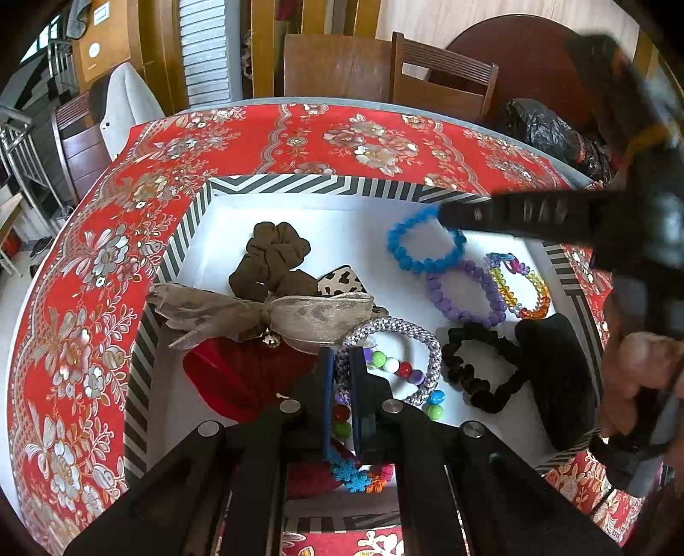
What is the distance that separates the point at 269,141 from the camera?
11.66 inches

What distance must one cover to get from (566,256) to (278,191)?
273 millimetres

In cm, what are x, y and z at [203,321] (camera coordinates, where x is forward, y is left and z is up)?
(11.8, 7.0, -1.7)

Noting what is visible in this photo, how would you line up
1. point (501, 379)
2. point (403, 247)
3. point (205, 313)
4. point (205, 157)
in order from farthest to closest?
point (205, 157) > point (403, 247) > point (501, 379) > point (205, 313)

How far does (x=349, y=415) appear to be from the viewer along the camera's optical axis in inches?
4.90

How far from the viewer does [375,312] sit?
0.17 m

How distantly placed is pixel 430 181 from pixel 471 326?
186 mm

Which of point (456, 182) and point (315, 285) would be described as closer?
point (315, 285)

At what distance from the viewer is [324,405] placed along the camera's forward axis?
0.08m

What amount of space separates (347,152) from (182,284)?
0.24 metres

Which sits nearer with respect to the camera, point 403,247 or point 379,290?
point 379,290

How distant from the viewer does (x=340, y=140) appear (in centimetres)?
30.8

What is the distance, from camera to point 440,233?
0.22 m

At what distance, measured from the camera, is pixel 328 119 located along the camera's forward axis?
13.60 inches

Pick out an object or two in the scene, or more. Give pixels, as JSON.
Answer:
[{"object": "braided bracelet", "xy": [428, 342]}]

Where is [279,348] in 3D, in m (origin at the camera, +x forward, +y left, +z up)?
(0.139, 0.034, -0.034)

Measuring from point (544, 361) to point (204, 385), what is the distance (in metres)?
0.21

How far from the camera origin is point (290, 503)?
0.333 feet
